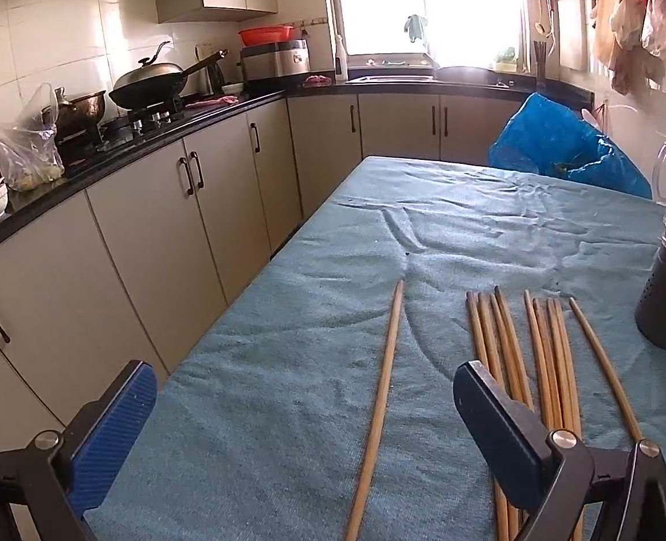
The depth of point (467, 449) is 19 cm.
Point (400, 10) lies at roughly 165 cm from the camera.
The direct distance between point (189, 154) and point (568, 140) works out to 112 cm.
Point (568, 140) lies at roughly 72 cm from the camera.
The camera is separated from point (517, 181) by 54 cm.
